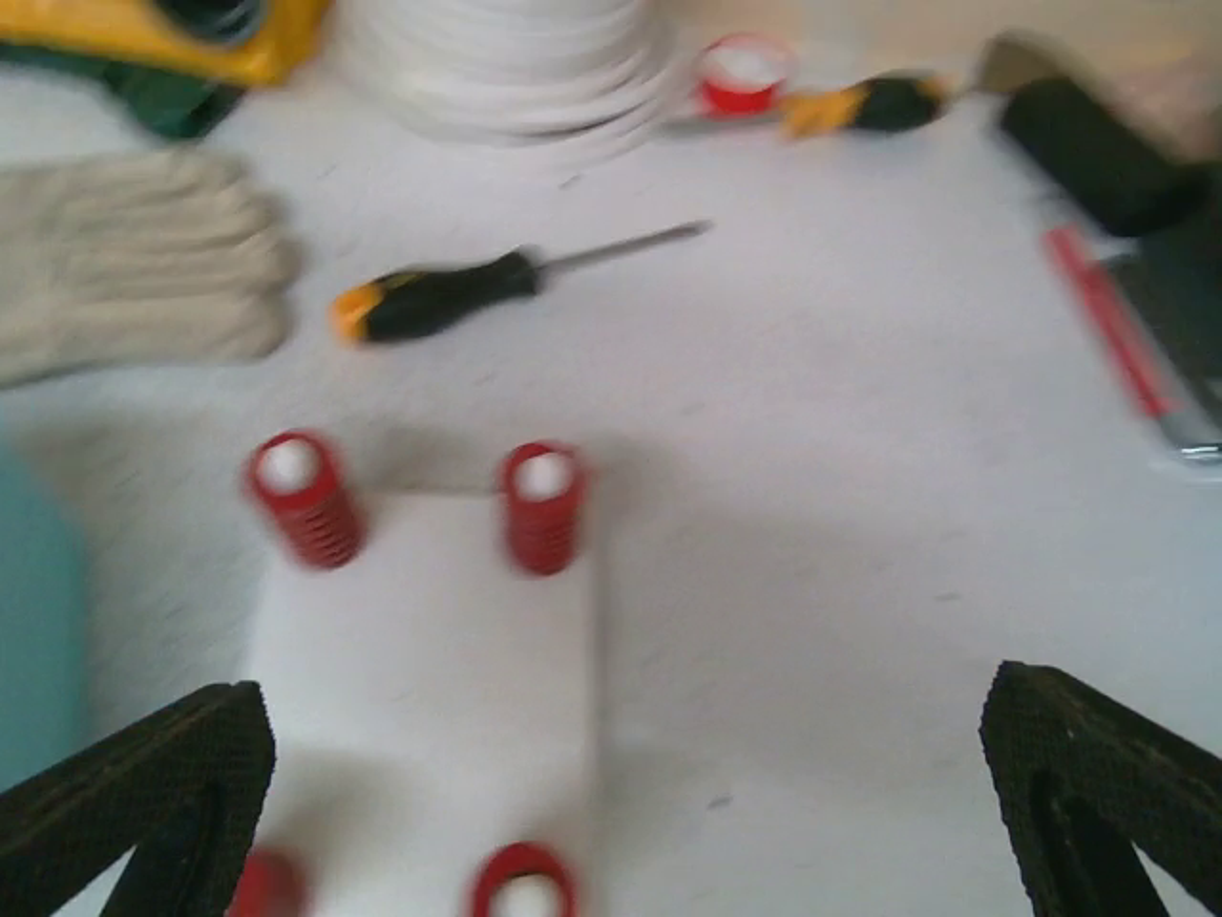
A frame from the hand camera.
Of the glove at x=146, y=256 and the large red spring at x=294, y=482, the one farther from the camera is the glove.
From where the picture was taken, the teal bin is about 9.5 inches away.
